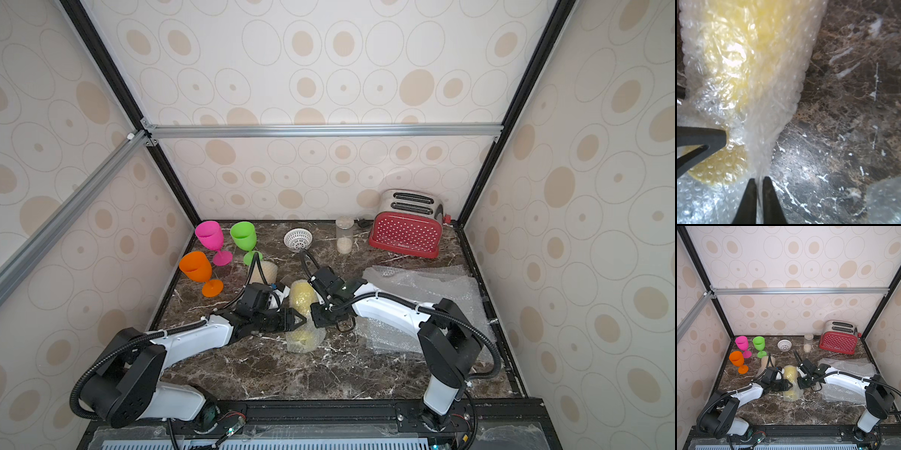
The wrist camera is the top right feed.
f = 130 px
What's the distance to the spot at pixel (x=813, y=170) from the camera position, in cm?
I'd say 17.3 centimetres.
Please report the distance between the lens and the spot at pixel (x=703, y=64). Report lengths in cm.
It's roughly 9.3 centimetres from the lens.
Tell me how far into the scene the spot at pixel (x=864, y=160) sits, measured from the camera. Report lengths in cm.
Around 16.5 centimetres.
Depth reading at the spot at pixel (x=779, y=145), in cm?
Roughly 17.1 centimetres from the viewpoint.
how far away is the spot at pixel (x=890, y=108) from the camera in this shot
Report lengths in cm.
It's about 15.5 centimetres away.
what is distance of the spot at pixel (x=885, y=100) to the camera
Report lengths in cm.
It's about 15.4 centimetres away.
How long would a straight line from the spot at pixel (x=813, y=170) to the spot at pixel (x=885, y=100) be, in cm?
That's roughly 10.3 centimetres.
Find the distance between the spot at pixel (x=845, y=182) and the camera. Report lengths in cm.
Its depth is about 17.1 centimetres.
